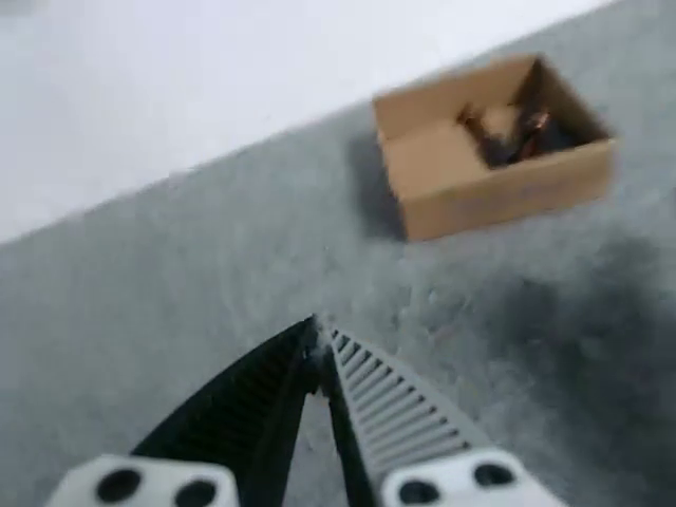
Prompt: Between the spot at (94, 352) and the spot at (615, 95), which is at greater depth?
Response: spot at (615, 95)

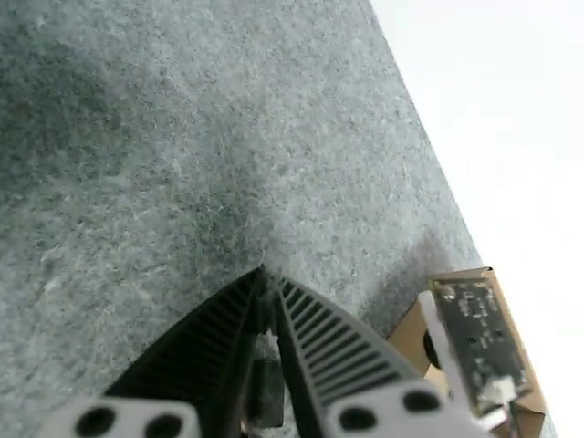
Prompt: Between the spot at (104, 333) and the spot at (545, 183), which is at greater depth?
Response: spot at (545, 183)

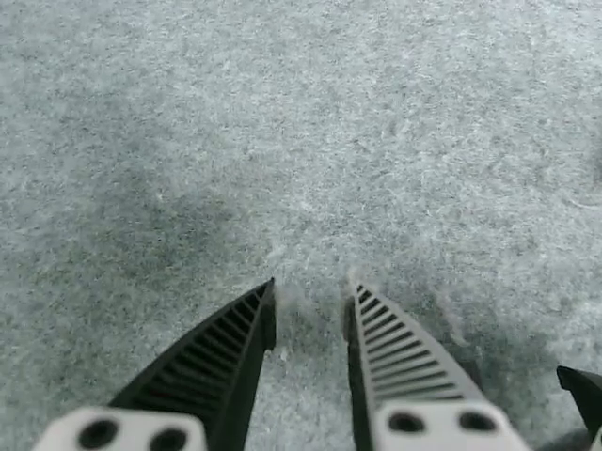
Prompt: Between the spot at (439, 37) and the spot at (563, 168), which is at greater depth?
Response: spot at (439, 37)

